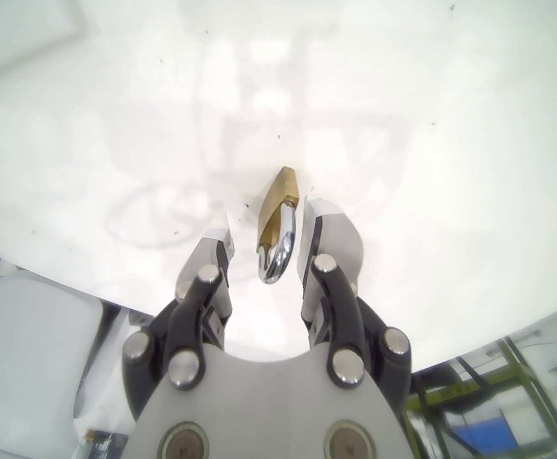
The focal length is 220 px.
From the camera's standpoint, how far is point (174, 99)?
0.104m

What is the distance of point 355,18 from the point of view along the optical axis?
8.5 centimetres

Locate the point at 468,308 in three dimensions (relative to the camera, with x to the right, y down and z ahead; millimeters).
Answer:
(212, 89, 241)

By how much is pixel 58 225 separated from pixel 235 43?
0.183m

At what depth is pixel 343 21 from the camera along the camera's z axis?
0.280 feet

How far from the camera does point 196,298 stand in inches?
3.00

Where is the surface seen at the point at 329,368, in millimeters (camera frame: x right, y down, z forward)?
(13, 37, 59)

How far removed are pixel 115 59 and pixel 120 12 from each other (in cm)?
2.0

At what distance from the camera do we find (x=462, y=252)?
18.2 cm

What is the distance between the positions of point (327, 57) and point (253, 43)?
0.034 meters

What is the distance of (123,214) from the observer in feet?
0.490

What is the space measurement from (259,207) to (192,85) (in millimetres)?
78

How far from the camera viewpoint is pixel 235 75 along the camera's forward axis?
9.8cm

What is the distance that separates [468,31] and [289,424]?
162 mm

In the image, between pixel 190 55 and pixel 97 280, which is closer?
pixel 190 55

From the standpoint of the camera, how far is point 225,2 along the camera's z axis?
0.263 feet

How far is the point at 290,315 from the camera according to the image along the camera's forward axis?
0.241 m

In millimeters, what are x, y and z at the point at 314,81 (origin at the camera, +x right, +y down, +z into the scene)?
(17, -71, 101)

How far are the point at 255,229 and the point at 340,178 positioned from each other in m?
0.069

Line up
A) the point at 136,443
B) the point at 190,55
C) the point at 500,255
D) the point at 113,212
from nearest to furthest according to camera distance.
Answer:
1. the point at 136,443
2. the point at 190,55
3. the point at 113,212
4. the point at 500,255

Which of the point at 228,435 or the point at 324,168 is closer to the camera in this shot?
the point at 228,435

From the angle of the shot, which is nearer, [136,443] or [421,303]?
[136,443]

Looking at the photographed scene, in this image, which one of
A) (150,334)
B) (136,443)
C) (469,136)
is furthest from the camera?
(469,136)
